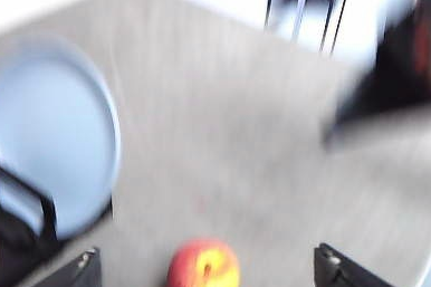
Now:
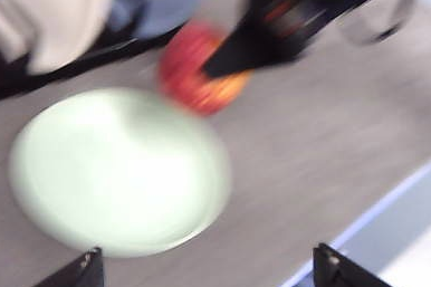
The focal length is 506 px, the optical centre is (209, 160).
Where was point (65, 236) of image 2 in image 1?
out of view
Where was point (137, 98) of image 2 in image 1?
out of view
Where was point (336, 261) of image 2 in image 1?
on the gripper
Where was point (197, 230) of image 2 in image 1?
out of view
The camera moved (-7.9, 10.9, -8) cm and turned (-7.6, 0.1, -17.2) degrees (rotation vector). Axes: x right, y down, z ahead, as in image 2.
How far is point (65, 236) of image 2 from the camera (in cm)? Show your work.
Match in image 1: out of view, so can't triangulate
Depth by eye ≈ 45.6 cm
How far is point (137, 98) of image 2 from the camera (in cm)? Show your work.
Match in image 1: out of view, so can't triangulate
Depth by eye ≈ 56.5 cm
